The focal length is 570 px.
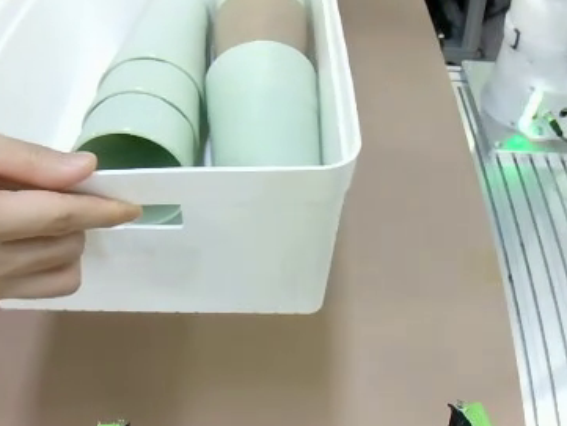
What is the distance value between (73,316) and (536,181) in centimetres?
69.7

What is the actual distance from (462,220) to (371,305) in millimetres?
155

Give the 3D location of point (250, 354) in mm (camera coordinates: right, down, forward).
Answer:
(-30, 131, 520)

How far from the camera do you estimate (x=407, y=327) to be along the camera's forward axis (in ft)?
1.755

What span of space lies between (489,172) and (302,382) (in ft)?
1.674

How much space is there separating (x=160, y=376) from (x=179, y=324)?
0.187 ft

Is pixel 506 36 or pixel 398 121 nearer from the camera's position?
pixel 398 121

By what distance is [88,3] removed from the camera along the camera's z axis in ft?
1.606

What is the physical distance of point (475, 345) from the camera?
52.2 centimetres

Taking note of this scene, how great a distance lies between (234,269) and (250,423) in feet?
0.728

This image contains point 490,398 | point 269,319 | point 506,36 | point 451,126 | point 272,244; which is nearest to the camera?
point 272,244

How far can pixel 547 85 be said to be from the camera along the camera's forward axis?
0.847m

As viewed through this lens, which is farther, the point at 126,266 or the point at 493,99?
the point at 493,99

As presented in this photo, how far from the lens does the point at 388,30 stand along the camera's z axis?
0.861m

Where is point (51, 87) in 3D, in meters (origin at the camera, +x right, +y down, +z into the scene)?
(-0.188, -0.106, 0.434)

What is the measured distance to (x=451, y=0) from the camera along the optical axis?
214.2cm

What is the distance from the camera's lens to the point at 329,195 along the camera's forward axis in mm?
271

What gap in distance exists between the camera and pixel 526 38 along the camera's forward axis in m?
0.806

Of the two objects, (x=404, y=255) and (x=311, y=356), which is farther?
(x=404, y=255)

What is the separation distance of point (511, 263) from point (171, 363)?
486 millimetres

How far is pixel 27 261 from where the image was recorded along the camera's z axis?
247 millimetres

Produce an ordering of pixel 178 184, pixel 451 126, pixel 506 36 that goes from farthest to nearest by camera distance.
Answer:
1. pixel 506 36
2. pixel 451 126
3. pixel 178 184

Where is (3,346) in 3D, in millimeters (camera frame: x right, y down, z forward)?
(-284, 134, 521)
